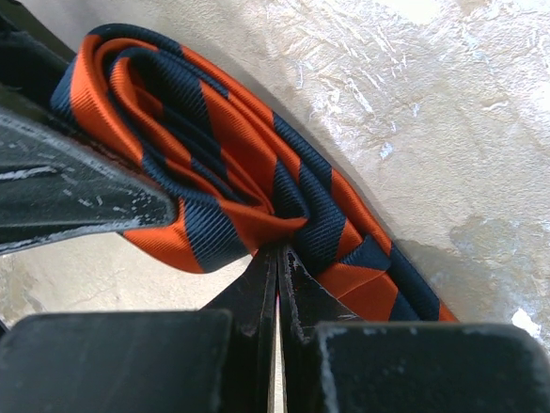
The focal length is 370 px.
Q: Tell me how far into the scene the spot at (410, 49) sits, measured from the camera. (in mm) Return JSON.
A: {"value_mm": 114}
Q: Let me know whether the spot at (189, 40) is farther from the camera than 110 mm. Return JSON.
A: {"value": true}
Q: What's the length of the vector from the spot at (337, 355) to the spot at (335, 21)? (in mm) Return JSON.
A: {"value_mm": 118}
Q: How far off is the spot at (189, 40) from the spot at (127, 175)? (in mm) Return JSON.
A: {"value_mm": 71}
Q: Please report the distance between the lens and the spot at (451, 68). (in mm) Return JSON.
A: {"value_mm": 110}
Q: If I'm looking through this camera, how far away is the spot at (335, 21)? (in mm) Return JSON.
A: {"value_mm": 122}
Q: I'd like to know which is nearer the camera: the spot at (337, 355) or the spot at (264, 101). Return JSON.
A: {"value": "spot at (337, 355)"}
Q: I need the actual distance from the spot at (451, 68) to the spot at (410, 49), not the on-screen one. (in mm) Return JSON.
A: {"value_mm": 14}
